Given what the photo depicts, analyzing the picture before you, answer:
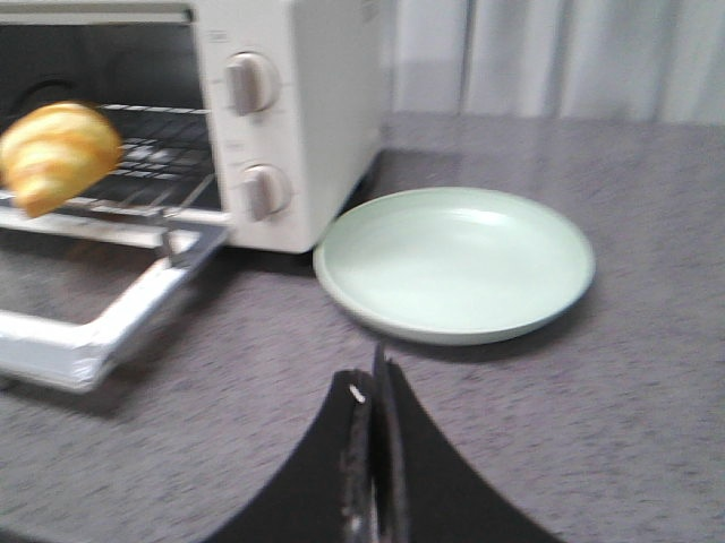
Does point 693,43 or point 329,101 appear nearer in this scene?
point 329,101

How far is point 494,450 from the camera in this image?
293 millimetres

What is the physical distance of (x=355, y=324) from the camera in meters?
0.385

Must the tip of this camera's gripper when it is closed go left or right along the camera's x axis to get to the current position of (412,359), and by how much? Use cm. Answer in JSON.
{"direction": "right", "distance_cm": 3.1}

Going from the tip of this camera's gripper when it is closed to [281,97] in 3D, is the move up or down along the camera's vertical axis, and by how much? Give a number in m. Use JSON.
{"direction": "up", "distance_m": 0.133}

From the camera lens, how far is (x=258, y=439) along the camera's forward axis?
1.002 feet

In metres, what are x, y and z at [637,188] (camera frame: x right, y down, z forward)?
(0.266, -0.067, 0.538)

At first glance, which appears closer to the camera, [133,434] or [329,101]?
[133,434]

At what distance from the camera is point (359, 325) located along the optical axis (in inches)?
15.11

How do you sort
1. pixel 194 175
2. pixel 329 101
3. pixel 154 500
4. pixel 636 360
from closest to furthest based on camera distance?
pixel 154 500
pixel 636 360
pixel 329 101
pixel 194 175

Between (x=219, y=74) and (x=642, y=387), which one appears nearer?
(x=642, y=387)

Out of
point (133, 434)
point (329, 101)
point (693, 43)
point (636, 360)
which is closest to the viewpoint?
point (133, 434)

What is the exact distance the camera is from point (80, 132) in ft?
1.311

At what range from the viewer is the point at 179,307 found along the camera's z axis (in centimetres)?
41.0

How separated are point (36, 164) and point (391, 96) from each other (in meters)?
0.481

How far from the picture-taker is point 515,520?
64mm

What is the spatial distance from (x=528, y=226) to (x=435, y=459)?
399mm

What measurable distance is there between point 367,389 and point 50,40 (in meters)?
0.605

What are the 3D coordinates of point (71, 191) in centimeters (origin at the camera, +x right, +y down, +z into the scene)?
(-19.9, -4.6, 39.0)

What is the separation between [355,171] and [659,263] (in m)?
0.253

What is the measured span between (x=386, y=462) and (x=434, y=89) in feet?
2.300

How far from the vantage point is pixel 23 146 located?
15.22 inches

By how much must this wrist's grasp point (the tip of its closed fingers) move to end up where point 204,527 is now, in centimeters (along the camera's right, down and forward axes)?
(-7.5, 9.4, 14.7)

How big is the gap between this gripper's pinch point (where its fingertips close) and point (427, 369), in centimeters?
23.5

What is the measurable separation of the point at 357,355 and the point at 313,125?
157 millimetres

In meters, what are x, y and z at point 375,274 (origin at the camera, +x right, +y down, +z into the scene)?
(0.013, 0.012, 0.426)

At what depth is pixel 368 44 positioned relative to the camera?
48.3 cm
